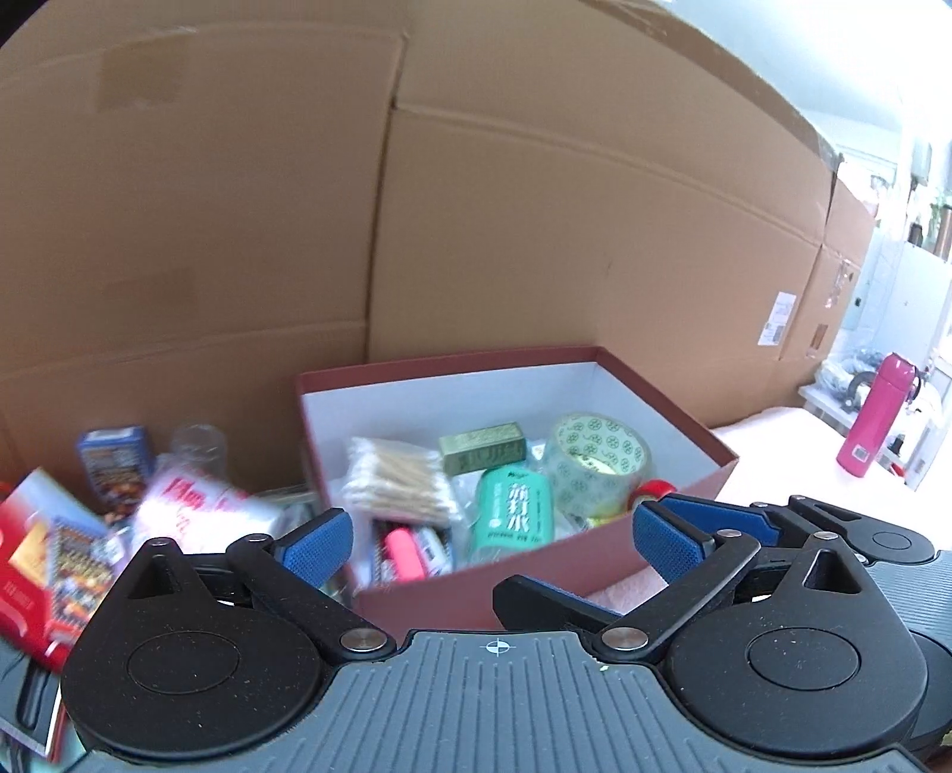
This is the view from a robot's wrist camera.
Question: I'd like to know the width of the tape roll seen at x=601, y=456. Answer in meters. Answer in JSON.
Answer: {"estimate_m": 0.082}

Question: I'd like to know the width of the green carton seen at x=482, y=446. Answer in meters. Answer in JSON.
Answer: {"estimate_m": 0.030}

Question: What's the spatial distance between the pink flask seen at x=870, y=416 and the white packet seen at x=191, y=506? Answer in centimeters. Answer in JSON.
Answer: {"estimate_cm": 79.9}

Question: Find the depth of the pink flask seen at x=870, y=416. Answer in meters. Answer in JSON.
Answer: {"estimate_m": 0.486}

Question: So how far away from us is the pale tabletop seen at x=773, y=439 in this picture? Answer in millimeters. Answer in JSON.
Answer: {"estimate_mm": 571}

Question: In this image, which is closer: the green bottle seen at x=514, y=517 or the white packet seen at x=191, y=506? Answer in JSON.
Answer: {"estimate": "white packet"}

